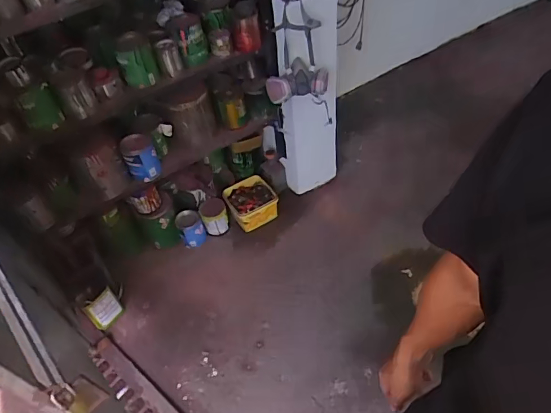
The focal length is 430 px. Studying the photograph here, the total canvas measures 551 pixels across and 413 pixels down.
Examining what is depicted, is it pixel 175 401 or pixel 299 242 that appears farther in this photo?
pixel 299 242

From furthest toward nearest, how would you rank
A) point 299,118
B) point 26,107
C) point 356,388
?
point 299,118 > point 356,388 > point 26,107

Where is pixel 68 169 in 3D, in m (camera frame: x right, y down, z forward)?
(-0.655, -0.116, 1.367)

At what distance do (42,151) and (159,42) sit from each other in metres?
0.478

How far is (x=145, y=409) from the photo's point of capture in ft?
4.549

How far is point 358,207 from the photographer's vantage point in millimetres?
1894

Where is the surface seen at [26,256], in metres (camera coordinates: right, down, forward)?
(-0.781, 0.158, 1.360)

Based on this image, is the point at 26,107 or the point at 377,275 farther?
the point at 377,275

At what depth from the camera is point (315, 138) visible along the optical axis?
64.58 inches

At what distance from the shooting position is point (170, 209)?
172.5 centimetres

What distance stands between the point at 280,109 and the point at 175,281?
2.469 feet

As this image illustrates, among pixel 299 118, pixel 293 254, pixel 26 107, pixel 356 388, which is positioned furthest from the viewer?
pixel 293 254

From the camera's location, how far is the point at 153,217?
5.550ft

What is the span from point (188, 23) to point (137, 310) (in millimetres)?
1021

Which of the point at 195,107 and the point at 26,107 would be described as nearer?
the point at 26,107

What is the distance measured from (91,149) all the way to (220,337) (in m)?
0.759

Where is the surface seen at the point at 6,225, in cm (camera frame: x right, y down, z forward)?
(-81.0, 5.6, 130.6)

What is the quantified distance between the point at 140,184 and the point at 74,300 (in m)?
0.449

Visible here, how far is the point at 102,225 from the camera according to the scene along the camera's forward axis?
160.5 cm

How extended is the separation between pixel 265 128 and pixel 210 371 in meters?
0.914

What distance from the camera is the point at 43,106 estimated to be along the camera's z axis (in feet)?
3.997

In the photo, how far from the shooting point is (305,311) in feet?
5.063

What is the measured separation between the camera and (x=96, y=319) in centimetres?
150.5
